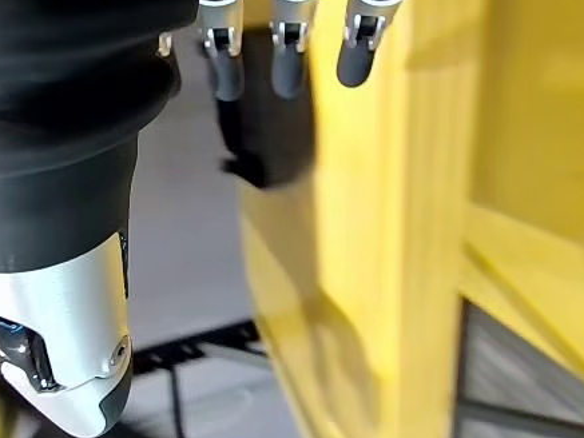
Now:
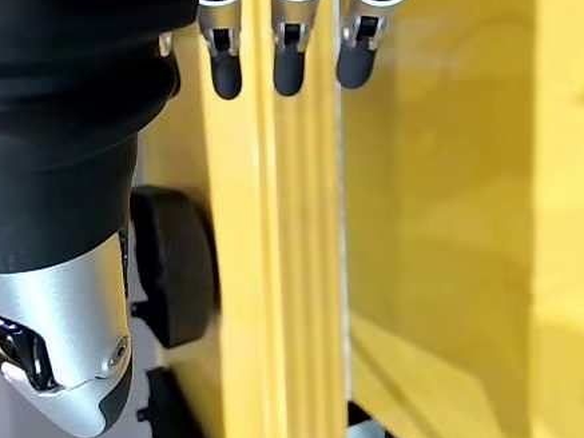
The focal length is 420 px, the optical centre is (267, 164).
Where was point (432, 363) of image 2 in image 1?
[530, 235]
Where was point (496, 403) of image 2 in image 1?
out of view
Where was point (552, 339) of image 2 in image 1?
out of view
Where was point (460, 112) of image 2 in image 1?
out of view
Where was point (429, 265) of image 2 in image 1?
[543, 137]
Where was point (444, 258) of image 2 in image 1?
[563, 128]
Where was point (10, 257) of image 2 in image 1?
on the gripper
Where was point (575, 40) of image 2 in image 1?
out of view
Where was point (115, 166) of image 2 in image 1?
on the gripper
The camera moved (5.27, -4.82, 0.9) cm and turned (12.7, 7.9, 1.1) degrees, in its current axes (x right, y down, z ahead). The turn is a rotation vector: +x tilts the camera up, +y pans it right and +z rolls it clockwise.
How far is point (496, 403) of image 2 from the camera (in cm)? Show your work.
Same point in image 1: out of view, so can't triangulate
Estimated depth ≈ 46.1 cm
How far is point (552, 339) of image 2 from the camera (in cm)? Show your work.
Same point in image 1: out of view, so can't triangulate
Estimated depth ≈ 40.1 cm
